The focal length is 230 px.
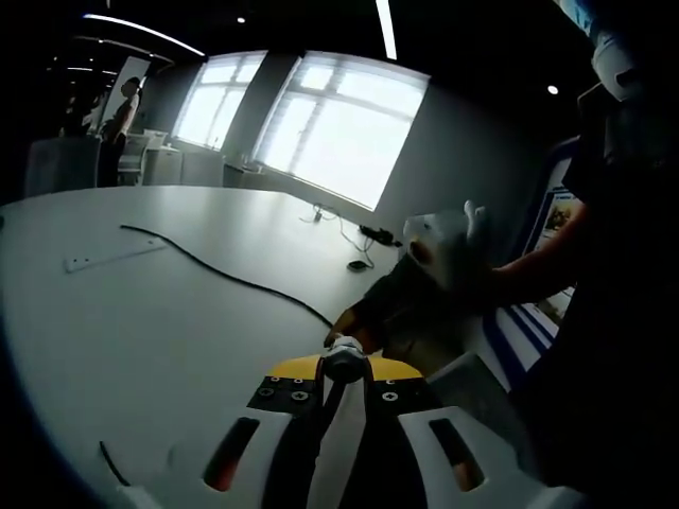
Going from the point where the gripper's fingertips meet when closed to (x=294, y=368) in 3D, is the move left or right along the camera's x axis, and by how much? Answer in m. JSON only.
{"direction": "left", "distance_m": 0.027}

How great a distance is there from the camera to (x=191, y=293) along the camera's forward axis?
14.03 inches

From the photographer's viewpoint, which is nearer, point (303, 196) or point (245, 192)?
point (245, 192)

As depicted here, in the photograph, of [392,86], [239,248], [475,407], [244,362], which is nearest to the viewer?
[475,407]

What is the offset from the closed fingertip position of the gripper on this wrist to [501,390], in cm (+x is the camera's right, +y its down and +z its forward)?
(19.7, 11.2, 7.8)

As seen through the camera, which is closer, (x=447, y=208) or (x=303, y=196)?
(x=447, y=208)

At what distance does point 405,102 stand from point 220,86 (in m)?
3.134

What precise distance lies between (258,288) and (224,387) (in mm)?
275

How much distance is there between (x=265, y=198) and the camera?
57.36 inches

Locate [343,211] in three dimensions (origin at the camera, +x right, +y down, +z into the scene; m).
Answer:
(-0.005, -0.480, 2.336)

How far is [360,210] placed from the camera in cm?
227.7

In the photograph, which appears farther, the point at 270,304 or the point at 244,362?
the point at 270,304

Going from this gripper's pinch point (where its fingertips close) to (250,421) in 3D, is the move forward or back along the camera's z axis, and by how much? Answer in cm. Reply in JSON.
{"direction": "back", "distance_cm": 6.2}

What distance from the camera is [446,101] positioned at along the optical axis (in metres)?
1.753

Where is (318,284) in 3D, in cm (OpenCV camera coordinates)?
(-7.0, 7.9, 62.9)

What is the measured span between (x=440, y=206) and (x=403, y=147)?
0.691 m

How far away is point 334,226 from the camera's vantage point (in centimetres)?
150.2

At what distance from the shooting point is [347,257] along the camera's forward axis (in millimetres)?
976

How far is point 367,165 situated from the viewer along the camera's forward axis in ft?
7.263

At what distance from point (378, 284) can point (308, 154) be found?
8.217 feet

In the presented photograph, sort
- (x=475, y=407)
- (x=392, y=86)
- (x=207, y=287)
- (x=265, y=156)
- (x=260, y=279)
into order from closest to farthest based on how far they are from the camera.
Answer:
1. (x=475, y=407)
2. (x=207, y=287)
3. (x=260, y=279)
4. (x=392, y=86)
5. (x=265, y=156)

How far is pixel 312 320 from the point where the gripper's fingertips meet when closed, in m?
0.362

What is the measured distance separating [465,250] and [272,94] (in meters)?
3.235

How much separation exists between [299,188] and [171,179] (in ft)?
7.098

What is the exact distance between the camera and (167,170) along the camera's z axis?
240.5cm

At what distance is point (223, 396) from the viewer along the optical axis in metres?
0.216

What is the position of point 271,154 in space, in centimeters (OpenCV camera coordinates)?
(-92.1, -130.3, 252.9)
